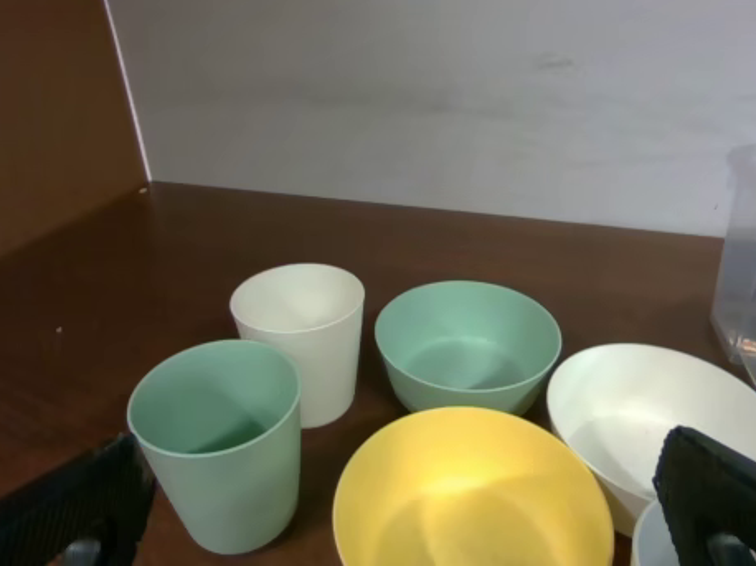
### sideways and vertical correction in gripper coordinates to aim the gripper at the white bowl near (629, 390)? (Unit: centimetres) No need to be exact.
14 centimetres right and 15 centimetres down

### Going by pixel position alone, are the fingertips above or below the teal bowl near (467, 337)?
below

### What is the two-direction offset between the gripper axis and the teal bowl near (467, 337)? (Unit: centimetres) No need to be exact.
4 centimetres right and 15 centimetres down

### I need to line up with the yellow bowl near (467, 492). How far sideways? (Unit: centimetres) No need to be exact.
3 centimetres right

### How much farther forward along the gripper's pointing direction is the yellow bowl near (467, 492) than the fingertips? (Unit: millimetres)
~135 millimetres

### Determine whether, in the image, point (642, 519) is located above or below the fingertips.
below

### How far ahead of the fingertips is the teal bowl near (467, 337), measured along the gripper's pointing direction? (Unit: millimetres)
~275 millimetres

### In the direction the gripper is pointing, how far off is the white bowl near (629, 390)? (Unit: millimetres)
~203 millimetres

